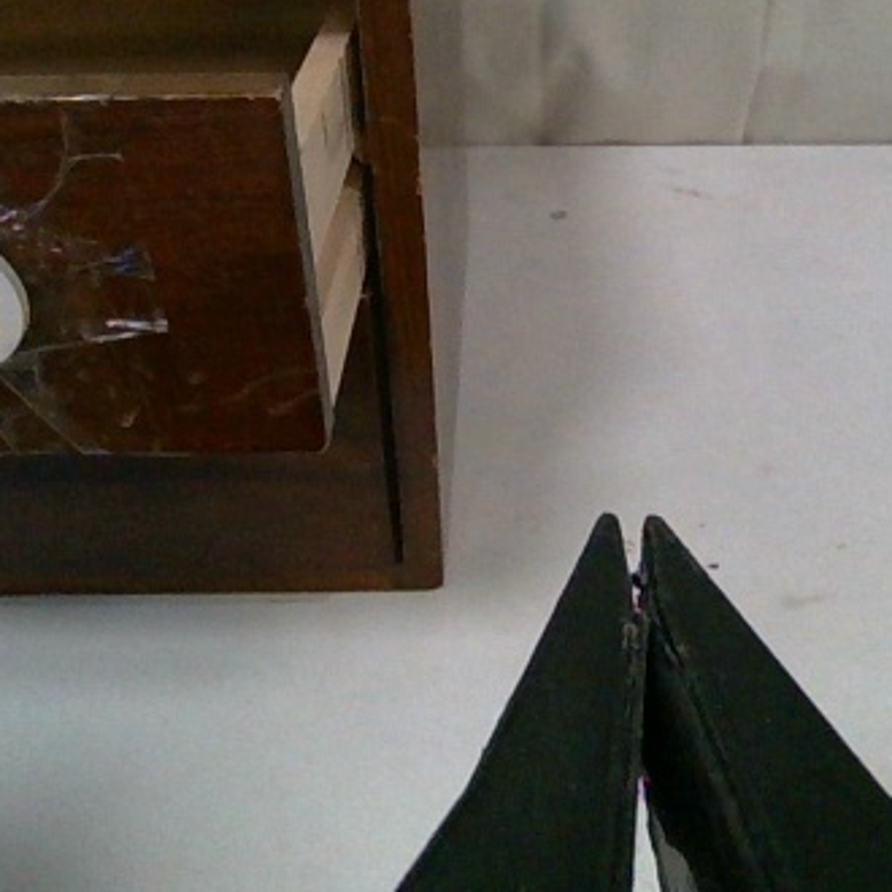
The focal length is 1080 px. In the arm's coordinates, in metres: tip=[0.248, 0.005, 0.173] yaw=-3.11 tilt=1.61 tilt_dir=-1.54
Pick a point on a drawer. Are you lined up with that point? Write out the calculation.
Drawer: at (193, 260)
Where the gripper would land, going straight down: below the image
Error right in the image: about -0.069 m
Error up in the image: about 0.100 m
Image right, in the arm's axes = (cos(yaw), sin(yaw)) = (cos(-3.11), sin(-3.11)) = (-1.000, -0.032)
Image up, in the arm's axes = (-sin(yaw), cos(yaw)) = (0.032, -1.000)
Move = error right * image right + error up * image up = -0.069 * (-1.000, -0.032) + 0.100 * (0.032, -1.000) = (0.072, -0.098) m
Goal = tip + move = (0.248, 0.005) + (0.072, -0.098) = (0.320, -0.093) m
Length of the move = sqrt(0.072^2 + (-0.098)^2) = 0.122 m
Lined up (within 0.02 m)? 0.122 >= 0.02, so no
